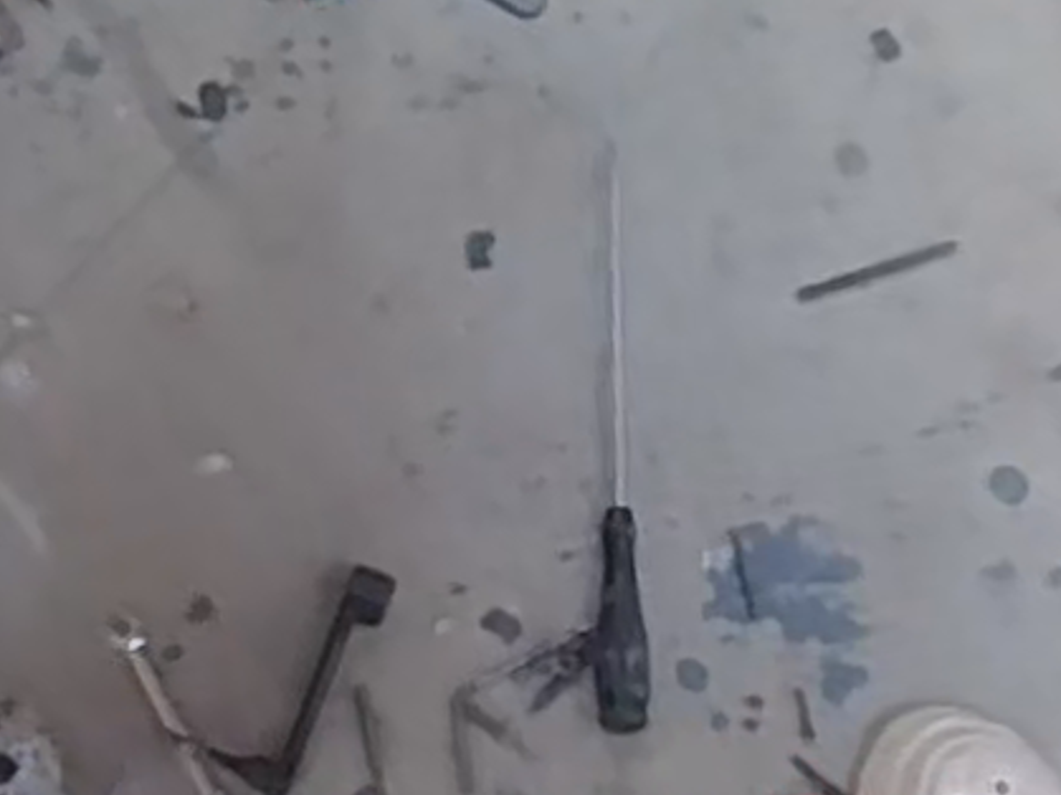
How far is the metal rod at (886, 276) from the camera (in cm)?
94.1
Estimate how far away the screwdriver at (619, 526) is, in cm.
90.5
